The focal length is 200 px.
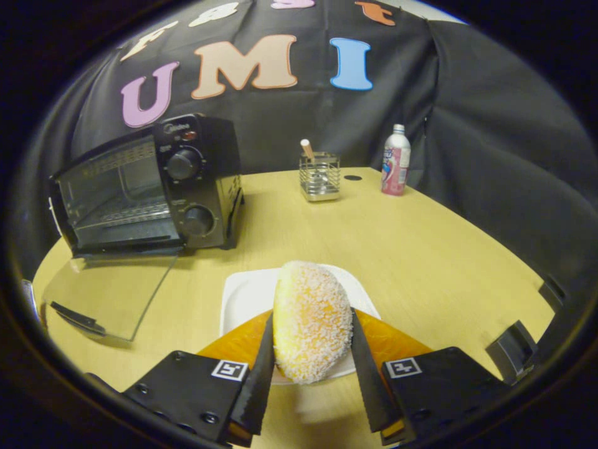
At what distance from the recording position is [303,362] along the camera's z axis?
8.5cm

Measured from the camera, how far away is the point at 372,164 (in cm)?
70.7

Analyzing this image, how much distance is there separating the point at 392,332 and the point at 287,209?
0.328 m

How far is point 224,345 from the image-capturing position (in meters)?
0.085

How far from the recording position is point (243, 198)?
1.472ft

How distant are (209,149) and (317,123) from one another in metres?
0.542

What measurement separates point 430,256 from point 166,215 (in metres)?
0.429

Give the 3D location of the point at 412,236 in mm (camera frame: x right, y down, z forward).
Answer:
(183, 20, 294)

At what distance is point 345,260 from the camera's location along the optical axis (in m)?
0.253

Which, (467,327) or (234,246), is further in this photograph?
(234,246)

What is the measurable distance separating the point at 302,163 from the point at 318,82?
0.415 m

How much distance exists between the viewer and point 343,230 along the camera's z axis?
1.049ft

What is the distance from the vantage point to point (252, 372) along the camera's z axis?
0.061 m

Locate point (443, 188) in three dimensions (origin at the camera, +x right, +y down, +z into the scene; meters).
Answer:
(0.557, -0.172, 0.641)

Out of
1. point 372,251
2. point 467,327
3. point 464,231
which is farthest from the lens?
point 464,231

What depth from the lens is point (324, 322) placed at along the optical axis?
10.4 centimetres

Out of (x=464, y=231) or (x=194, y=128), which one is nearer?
(x=194, y=128)

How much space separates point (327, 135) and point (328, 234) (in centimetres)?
49.8

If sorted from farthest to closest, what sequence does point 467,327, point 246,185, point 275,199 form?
point 246,185
point 275,199
point 467,327

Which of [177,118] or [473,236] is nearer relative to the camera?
[177,118]

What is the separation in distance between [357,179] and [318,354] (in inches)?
21.66

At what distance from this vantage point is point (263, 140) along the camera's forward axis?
0.632 meters

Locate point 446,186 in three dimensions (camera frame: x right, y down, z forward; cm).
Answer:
(56.0, -17.6, 62.3)
